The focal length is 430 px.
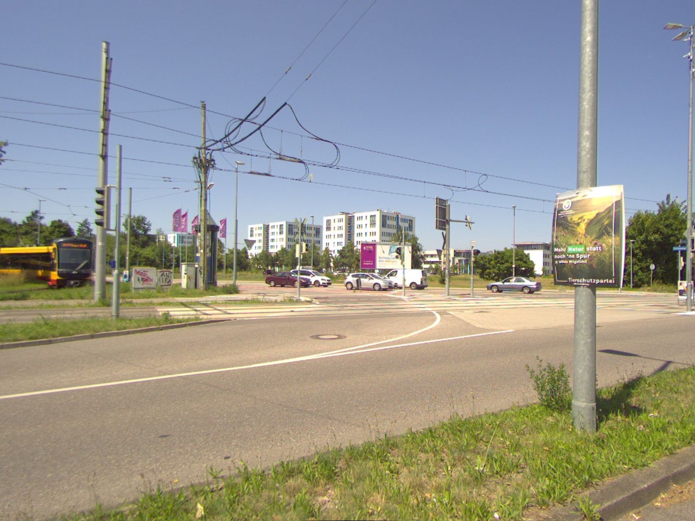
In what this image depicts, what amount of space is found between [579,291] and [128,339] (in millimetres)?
8609

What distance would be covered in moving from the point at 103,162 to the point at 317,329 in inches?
495

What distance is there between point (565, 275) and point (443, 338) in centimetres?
539

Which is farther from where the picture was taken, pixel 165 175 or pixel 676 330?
pixel 165 175

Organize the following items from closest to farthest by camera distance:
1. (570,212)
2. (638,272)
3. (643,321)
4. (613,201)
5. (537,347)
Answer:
(613,201)
(570,212)
(537,347)
(643,321)
(638,272)

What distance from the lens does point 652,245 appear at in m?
48.2

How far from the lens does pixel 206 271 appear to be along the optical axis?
98.0ft

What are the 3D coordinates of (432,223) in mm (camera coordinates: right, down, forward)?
(5838, -2458, 29353)

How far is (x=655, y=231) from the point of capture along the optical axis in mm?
48152

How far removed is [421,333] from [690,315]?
10.9 metres

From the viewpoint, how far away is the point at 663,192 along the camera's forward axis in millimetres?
50241

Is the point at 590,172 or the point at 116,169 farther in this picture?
the point at 116,169

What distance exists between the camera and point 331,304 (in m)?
18.5

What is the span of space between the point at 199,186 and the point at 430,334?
19617 mm

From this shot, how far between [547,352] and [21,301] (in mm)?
17788

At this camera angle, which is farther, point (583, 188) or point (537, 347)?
point (537, 347)

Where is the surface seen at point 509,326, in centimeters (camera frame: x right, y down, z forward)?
(417, 164, 1097)

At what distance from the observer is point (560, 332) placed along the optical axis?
399 inches

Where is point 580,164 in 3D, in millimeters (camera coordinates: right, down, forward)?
(2046, -810, 3740)

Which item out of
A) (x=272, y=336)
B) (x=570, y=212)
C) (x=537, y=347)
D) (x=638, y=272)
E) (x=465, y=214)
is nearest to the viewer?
(x=570, y=212)

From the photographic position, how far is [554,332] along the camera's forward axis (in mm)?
9870

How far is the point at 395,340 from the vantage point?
877cm

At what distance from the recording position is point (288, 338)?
29.6ft
